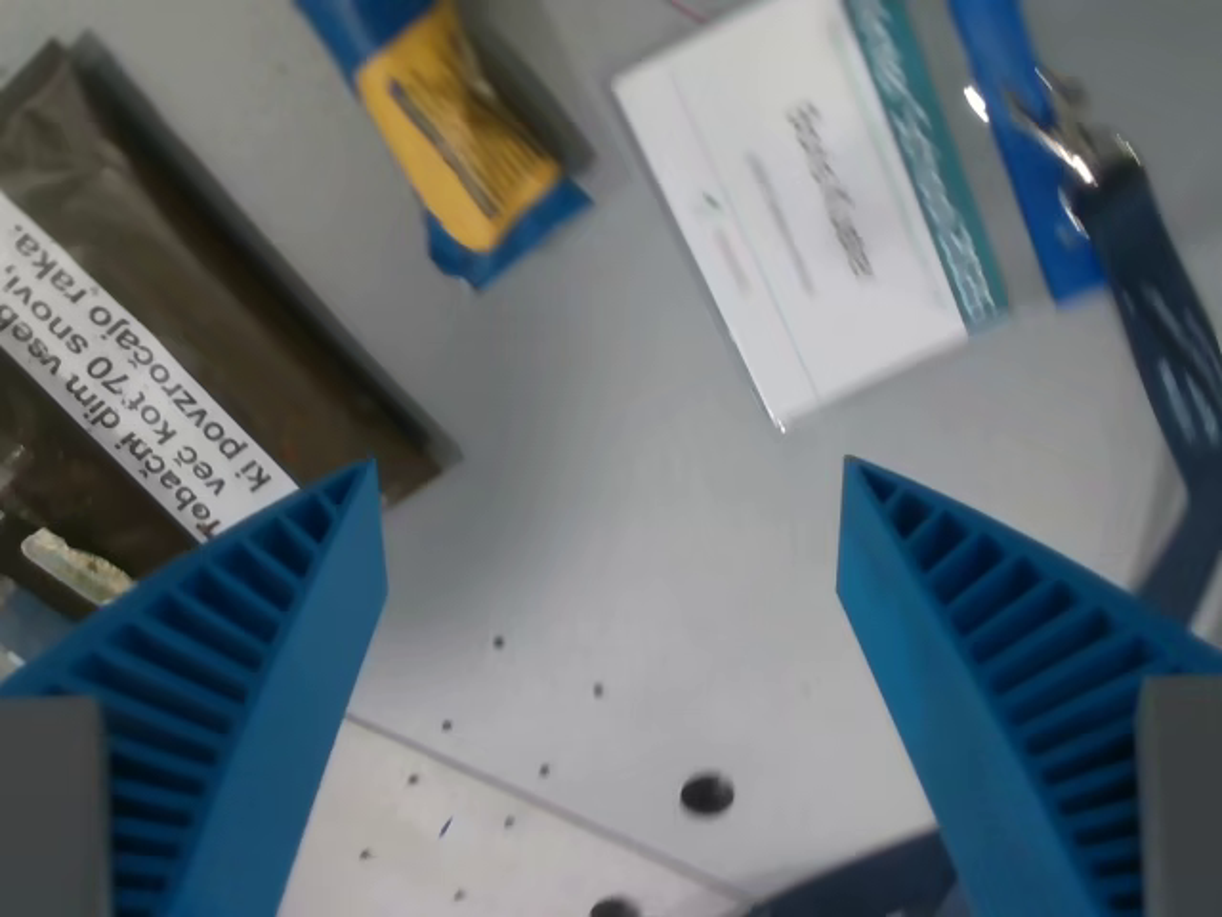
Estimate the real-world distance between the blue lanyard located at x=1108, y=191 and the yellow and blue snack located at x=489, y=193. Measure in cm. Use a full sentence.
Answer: Measured in 3D, the distance from the blue lanyard located at x=1108, y=191 to the yellow and blue snack located at x=489, y=193 is 16.0 cm.
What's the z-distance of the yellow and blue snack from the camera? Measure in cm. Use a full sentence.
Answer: The camera sees the yellow and blue snack at a depth of 27.5 cm.
